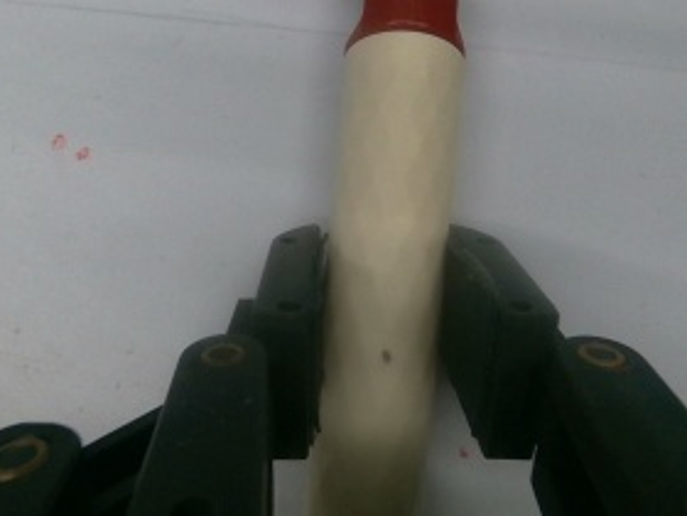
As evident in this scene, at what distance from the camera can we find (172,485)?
0.169 feet

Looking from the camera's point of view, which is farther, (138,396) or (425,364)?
(138,396)

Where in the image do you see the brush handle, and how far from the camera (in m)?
(396, 256), 0.085 m

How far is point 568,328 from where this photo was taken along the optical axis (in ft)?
0.36

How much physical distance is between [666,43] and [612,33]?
12 millimetres

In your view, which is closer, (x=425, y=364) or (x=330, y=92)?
(x=425, y=364)

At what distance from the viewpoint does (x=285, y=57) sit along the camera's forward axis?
119 mm

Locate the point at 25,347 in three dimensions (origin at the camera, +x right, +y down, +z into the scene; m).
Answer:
(-0.066, 0.019, 0.109)

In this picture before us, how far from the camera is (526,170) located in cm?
11.5

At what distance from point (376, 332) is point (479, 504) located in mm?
48

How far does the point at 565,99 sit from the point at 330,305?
0.07m

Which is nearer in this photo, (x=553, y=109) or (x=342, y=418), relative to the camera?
(x=342, y=418)

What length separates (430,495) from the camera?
0.347ft

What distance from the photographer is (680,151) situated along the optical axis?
116 millimetres

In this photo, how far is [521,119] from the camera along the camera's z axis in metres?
0.12

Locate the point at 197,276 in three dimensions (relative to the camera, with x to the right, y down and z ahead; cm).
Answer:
(-3.1, 0.4, 11.2)

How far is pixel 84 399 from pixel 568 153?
0.375 ft

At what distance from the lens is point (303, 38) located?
0.12 m
